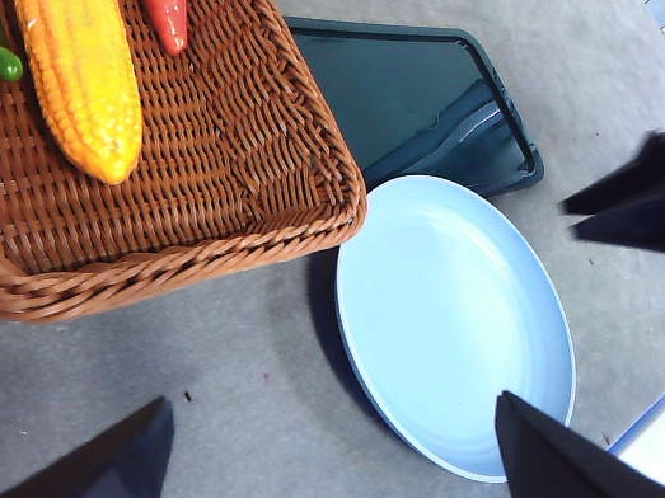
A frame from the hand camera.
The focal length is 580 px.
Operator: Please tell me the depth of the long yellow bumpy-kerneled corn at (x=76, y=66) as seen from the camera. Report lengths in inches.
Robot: Around 10.2 inches.
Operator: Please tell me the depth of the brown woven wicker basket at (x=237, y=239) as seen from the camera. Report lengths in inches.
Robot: Around 10.0 inches.
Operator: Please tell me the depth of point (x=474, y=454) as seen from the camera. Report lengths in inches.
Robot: Around 13.4 inches.
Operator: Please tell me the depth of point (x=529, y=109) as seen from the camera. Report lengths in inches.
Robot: Around 22.7 inches.
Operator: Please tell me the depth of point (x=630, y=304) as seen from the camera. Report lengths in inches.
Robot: Around 20.8 inches.
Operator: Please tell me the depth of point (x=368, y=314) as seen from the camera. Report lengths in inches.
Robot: Around 13.9 inches.
